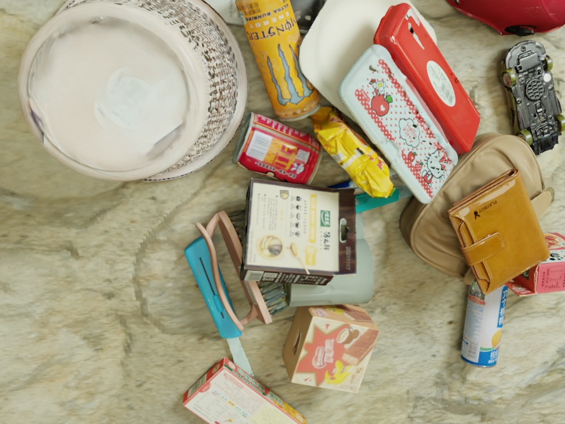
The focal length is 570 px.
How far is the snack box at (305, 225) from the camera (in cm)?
67.2
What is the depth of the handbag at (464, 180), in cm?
76.4
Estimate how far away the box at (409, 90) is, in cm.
68.1
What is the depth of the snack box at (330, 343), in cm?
75.7
